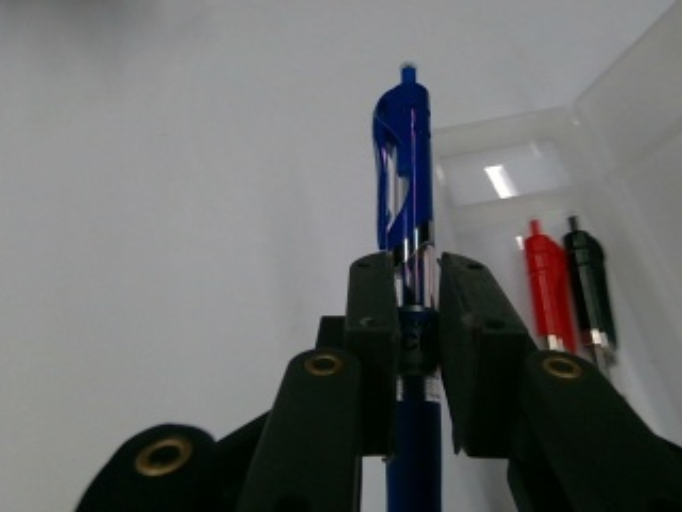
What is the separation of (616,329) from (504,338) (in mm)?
145

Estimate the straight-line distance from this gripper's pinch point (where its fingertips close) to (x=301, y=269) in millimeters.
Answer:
100

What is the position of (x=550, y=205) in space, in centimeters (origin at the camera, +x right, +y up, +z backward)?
(9.7, 2.3, -20.7)

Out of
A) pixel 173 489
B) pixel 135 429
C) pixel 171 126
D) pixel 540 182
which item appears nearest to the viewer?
pixel 173 489

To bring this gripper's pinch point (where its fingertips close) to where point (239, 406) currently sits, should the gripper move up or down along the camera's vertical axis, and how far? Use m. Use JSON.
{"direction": "down", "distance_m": 0.052}

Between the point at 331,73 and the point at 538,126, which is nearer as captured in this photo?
the point at 538,126

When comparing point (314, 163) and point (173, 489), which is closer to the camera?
point (173, 489)

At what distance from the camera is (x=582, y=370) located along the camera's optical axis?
64 millimetres

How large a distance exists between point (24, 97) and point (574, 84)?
30.2 centimetres

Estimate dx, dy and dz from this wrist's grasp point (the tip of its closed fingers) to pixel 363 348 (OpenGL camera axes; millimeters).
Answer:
(-12, -8, 39)

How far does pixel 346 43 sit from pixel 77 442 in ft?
0.770

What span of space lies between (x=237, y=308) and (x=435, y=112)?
0.458 feet

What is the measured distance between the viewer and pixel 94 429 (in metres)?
0.185

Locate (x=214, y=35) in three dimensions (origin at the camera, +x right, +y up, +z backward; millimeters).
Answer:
(-74, 131, -277)

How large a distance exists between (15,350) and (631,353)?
254mm

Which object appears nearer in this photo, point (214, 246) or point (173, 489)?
point (173, 489)

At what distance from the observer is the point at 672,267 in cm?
18.5

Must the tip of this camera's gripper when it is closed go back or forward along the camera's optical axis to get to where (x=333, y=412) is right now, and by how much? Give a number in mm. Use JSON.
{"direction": "back", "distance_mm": 54}

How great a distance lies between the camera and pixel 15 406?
192 millimetres

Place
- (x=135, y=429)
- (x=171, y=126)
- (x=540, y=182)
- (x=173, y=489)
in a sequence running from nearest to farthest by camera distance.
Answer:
(x=173, y=489) → (x=135, y=429) → (x=540, y=182) → (x=171, y=126)

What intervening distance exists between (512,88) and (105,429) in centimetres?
24.7

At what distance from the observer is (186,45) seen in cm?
27.6

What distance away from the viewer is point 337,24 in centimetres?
27.2

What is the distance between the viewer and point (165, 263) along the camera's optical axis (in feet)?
0.702

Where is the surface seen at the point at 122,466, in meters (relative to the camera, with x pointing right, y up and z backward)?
(-0.025, -0.024, -0.055)

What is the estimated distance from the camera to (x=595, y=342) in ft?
0.563

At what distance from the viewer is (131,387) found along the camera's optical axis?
0.191 meters
